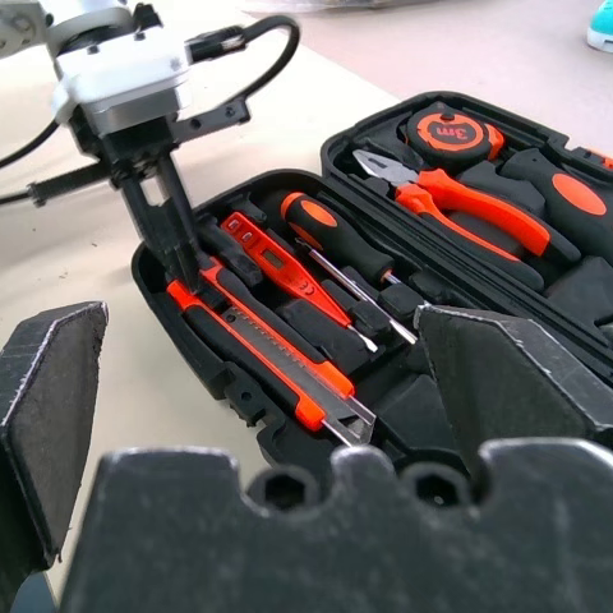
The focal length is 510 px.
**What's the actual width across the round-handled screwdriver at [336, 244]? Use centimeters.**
Roughly 2 centimeters.

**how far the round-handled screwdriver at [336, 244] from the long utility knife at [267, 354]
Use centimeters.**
About 9 centimeters apart.

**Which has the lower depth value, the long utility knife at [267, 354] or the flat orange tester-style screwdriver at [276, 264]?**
The long utility knife, by the look of it.

